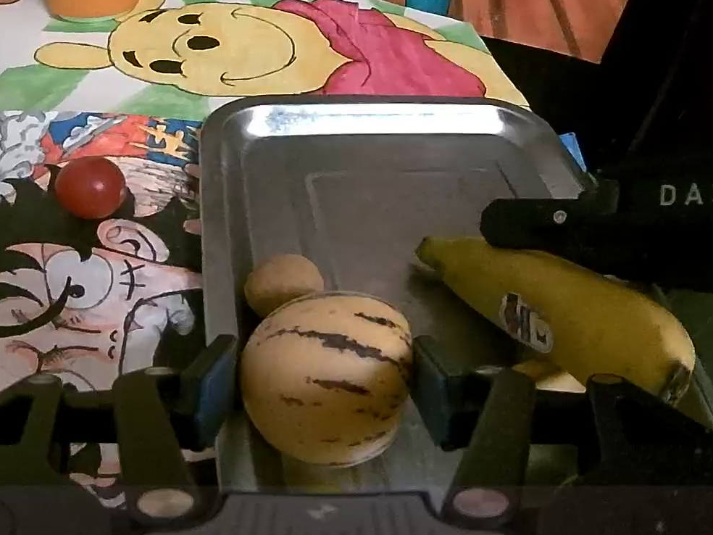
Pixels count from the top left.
Question: what depth is the metal tray @ 344,183 at
Answer in mm. Number only.
Answer: 268

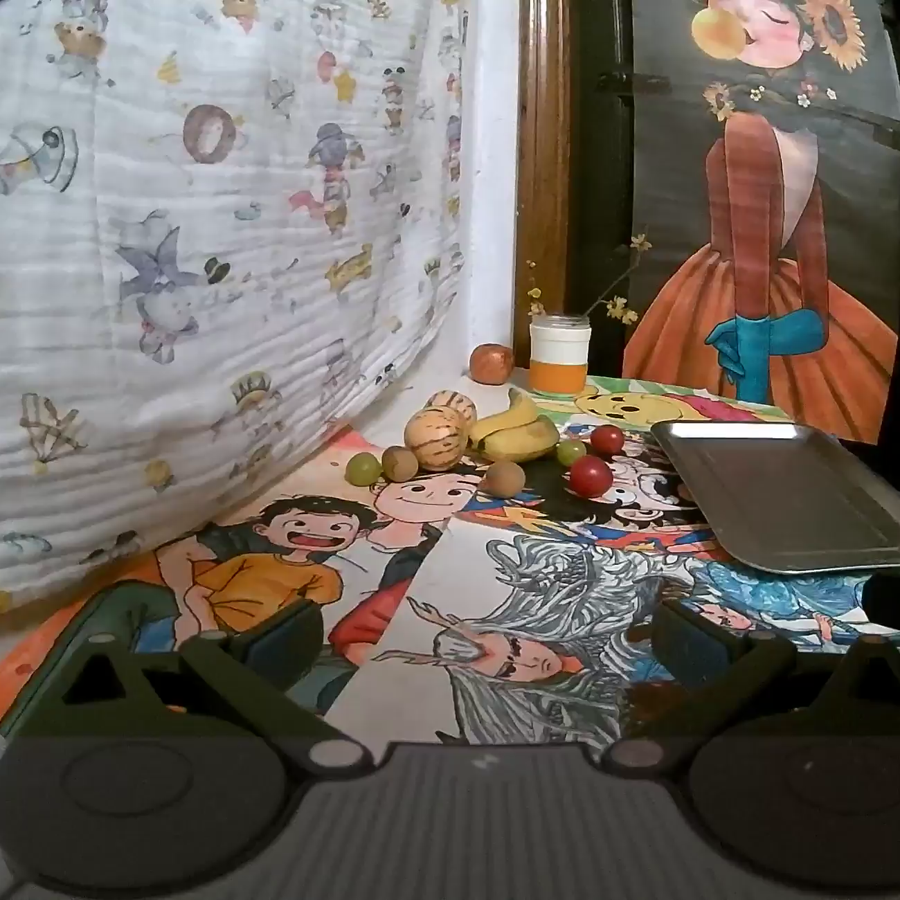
Question: what depth is the green grape @ 364,470 at
Answer in mm. Number only.
Answer: 376

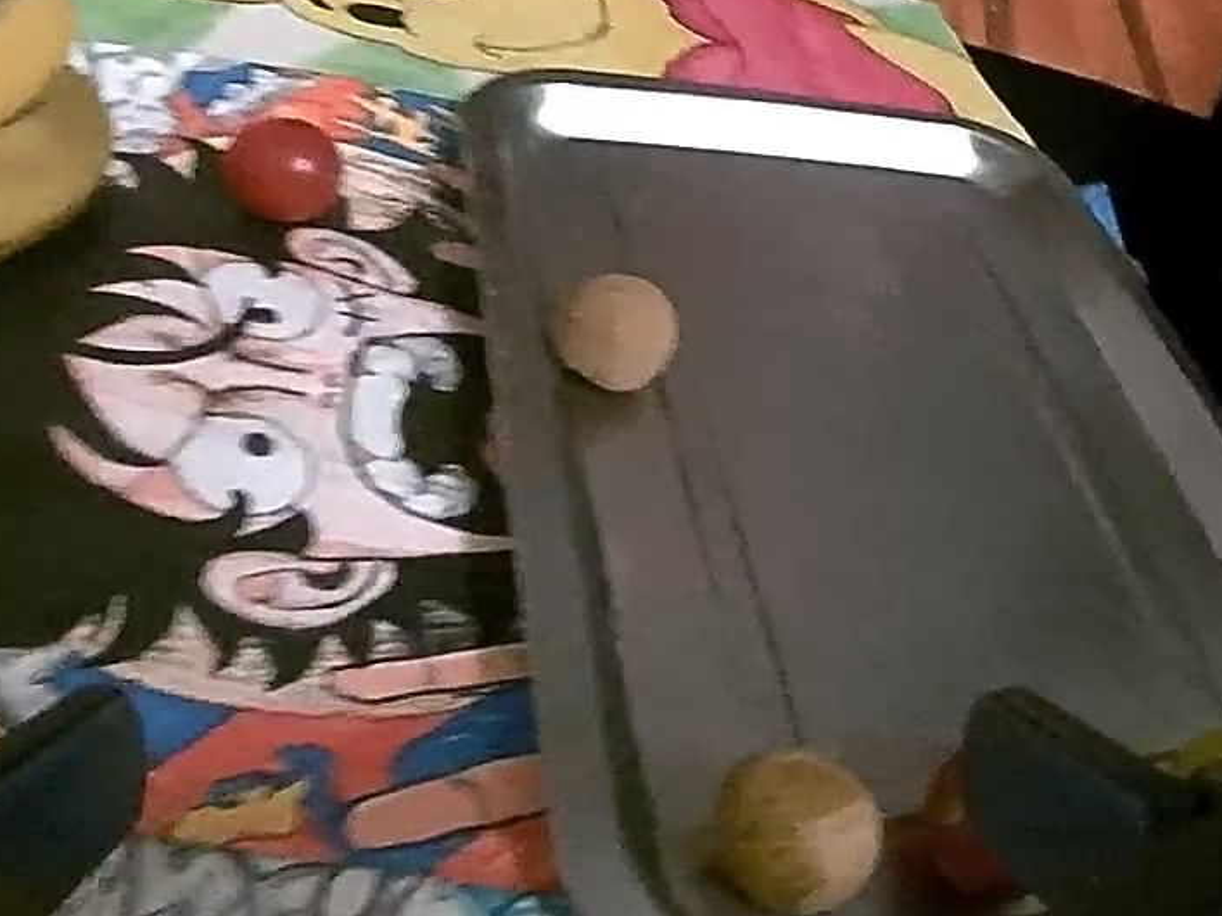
Question: what depth is the red fruit @ 277,168 at
Answer in mm. Number only.
Answer: 323

